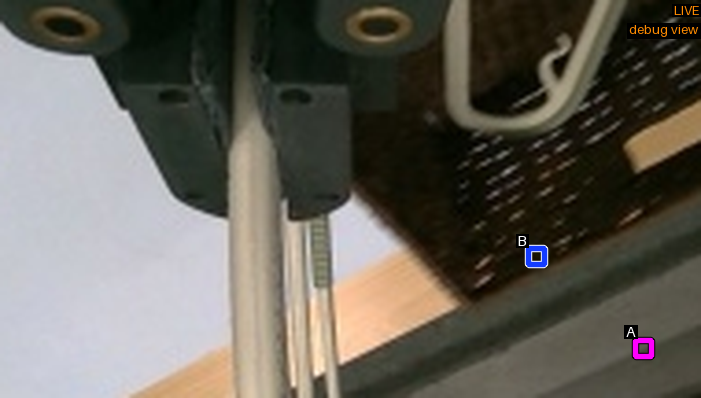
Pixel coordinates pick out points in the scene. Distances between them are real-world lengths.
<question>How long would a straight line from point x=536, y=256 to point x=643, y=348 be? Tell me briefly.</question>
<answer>Approximately 140.6 cm.</answer>
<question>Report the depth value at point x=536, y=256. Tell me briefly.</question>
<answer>Close to 35.3 cm.</answer>
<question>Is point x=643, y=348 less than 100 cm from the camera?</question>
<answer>No</answer>
